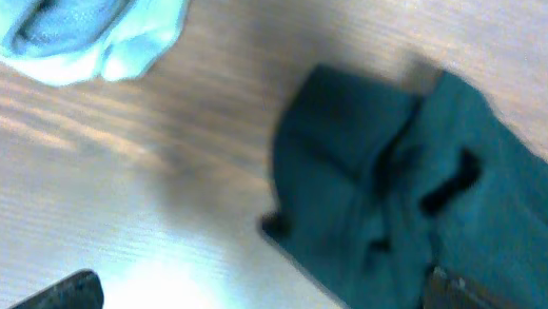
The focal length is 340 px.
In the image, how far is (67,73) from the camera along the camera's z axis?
192 millimetres

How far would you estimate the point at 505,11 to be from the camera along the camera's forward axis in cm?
26.7

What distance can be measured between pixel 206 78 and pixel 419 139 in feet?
0.49

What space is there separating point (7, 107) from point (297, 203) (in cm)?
18.4

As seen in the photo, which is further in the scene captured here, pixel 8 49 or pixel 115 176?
pixel 115 176

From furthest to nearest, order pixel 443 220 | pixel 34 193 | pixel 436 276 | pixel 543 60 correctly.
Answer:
pixel 543 60 → pixel 443 220 → pixel 34 193 → pixel 436 276

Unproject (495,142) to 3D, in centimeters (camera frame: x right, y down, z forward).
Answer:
(15.9, -0.8, 24.8)

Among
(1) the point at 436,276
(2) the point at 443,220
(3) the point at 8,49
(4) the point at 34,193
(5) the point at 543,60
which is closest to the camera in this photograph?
(1) the point at 436,276

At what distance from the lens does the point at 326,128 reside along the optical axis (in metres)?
0.23

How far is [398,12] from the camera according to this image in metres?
0.25

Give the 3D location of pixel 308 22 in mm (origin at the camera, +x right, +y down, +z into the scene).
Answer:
(23, -90, 238)

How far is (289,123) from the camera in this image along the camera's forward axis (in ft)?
0.74

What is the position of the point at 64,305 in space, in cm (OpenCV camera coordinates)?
(-4.8, 3.4, 7.5)

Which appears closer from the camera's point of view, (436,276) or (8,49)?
(436,276)

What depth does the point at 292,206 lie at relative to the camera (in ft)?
0.72

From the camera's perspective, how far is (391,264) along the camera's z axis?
0.23 meters

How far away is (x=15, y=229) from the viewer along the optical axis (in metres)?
0.19

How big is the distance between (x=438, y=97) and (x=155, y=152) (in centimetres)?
19.6

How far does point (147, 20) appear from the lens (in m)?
0.20

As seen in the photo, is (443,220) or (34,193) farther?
(443,220)

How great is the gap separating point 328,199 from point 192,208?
87mm

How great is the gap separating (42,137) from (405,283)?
0.805ft

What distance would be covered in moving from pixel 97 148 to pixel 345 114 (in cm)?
15.9
